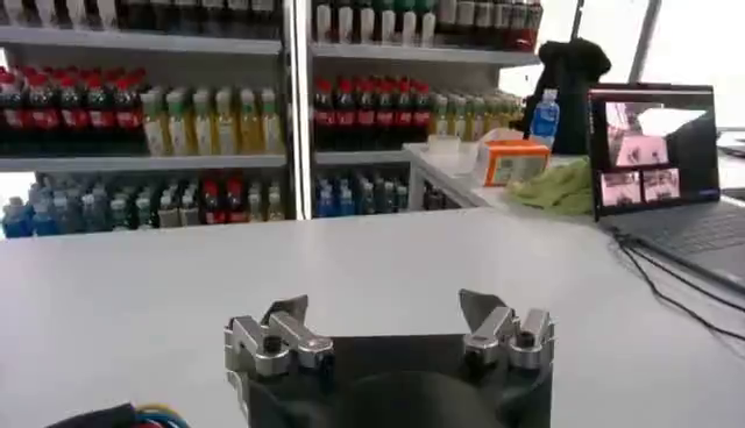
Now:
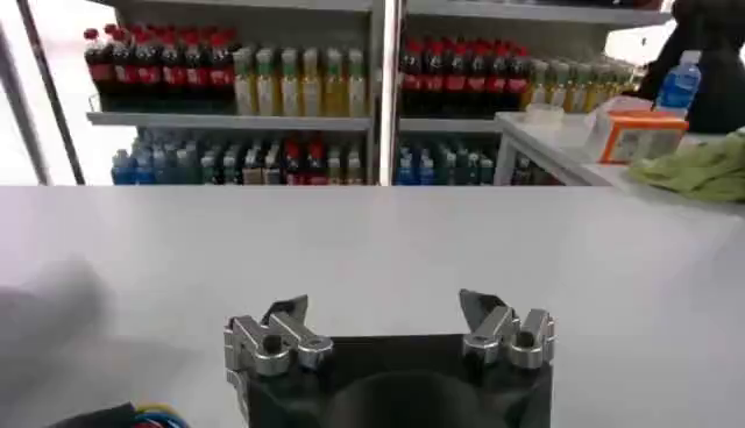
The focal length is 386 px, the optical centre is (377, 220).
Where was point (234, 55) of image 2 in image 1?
[142, 96]
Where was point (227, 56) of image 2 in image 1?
[135, 98]
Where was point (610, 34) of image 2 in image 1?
[501, 71]
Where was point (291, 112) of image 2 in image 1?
[206, 151]
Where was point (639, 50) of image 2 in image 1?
[524, 85]
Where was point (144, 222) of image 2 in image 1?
[32, 275]
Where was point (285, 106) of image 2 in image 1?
[200, 145]
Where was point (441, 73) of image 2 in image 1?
[352, 109]
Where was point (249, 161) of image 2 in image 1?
[165, 201]
